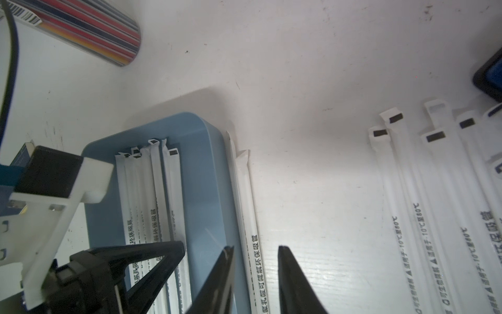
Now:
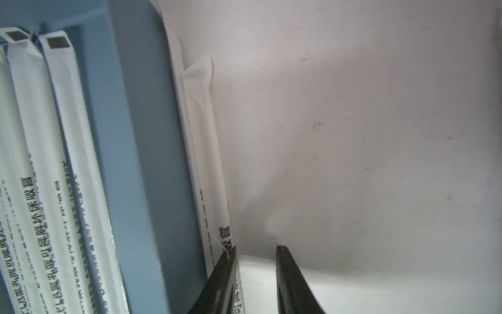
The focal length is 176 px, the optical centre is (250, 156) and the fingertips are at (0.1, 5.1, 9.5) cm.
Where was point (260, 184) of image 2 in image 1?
[270, 212]
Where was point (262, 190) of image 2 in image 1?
[271, 215]
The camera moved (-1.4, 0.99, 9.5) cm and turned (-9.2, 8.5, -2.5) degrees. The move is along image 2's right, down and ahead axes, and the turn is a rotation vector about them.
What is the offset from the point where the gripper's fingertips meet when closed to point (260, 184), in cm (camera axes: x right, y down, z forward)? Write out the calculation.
Same point in image 1: (270, 212)
Lens distortion: small, but non-square pixels can throw off triangulation
Depth by eye ≈ 9.2 cm
Right of the camera ≈ 0.5 cm
Down from the camera ≈ 1.3 cm
Offset = (right, down, depth) − fingertips = (0.5, 1.3, 9.2) − (0.1, 5.1, 9.5) = (0.4, -3.8, -0.3) cm
Between the fingers? no
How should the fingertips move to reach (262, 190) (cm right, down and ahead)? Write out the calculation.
Same point in image 1: (271, 215)
Lens distortion: small
With the camera's turn undone = (271, 215) rotated by (9.2, -8.5, 2.5) degrees = (243, 185)
Disparity in x = 243 − 262 = -19 px
Pixels from centre = 243 − 250 = -7 px
Depth = (focal length × move right − pixels from centre × move ahead) ÷ disparity = (176 × (-1.4) − (-7) × 9.5) ÷ (-19) = (-246.4 − (-66.5)) ÷ (-19) = -179.9 ÷ (-19) = 9.5 cm
Right of the camera = (x − centre x) × depth ÷ focal length = (262 − 250) × 9.5 ÷ 176 = 0.6 cm
Down from the camera = (y − centre y) × depth ÷ focal length = (190 − 156) × 9.5 ÷ 176 = 1.8 cm
Offset = (right, down, depth) − fingertips = (0.6, 1.8, 9.5) − (0.1, 5.1, 9.5) = (0.5, -3.3, 0.0) cm
Between the fingers? no
